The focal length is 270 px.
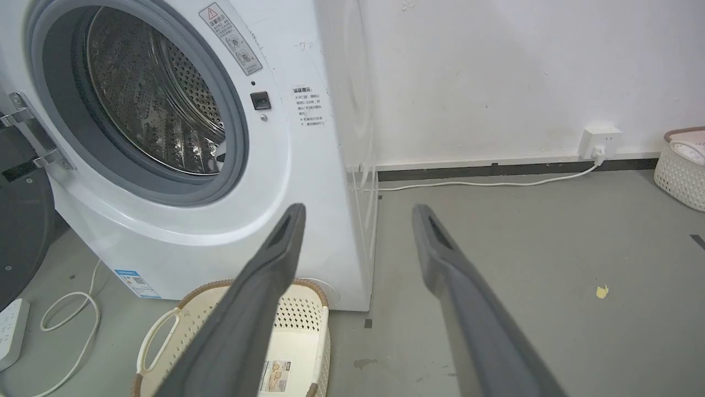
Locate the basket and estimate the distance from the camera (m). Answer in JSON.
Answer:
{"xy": [297, 314], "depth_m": 0.550}

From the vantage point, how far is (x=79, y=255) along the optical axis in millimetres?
894

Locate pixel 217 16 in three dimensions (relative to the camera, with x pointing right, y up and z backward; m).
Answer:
(-0.146, 0.197, -0.293)

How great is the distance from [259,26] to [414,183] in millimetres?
762

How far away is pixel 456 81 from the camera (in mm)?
764

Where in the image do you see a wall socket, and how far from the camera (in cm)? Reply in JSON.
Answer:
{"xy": [600, 138], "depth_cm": 77.2}

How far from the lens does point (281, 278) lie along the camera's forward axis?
83 mm

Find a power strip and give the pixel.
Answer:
(11, 331)

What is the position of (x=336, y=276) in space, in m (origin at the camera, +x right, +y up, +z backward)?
(-0.026, -0.153, -0.503)

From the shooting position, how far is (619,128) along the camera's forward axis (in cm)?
78.0

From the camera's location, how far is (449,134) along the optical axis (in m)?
0.854

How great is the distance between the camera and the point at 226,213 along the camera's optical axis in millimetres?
473

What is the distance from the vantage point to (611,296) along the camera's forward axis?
543mm

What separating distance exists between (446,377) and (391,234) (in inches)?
14.91

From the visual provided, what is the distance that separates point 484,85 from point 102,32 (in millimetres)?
858

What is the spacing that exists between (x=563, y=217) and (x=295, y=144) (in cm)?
78.1

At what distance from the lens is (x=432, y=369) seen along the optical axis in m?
0.490

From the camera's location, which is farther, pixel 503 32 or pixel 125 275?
pixel 503 32

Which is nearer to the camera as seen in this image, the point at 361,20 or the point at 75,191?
the point at 75,191

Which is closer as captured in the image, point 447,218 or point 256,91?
point 256,91
